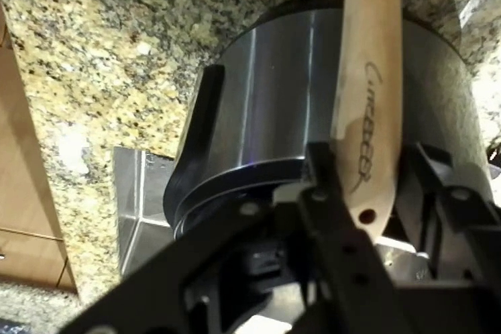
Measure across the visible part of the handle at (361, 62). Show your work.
Real span ~ 2.0 cm
Edge pixels: (339, 61), (401, 64)
Apparent span = sqrt((401 - 339)**2 + (64 - 61)**2) = 62 px
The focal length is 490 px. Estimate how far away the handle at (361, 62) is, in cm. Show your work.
Depth = focal length * real span / apparent span = 490 * 2.0 / 62 = 15.8 cm
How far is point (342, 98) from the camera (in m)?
0.163
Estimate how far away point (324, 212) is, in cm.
12.0
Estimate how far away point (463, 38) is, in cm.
42.8
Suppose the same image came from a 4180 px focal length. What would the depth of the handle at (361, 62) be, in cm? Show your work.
Depth = focal length * real span / apparent span = 4180 * 2.0 / 62 = 134.8 cm
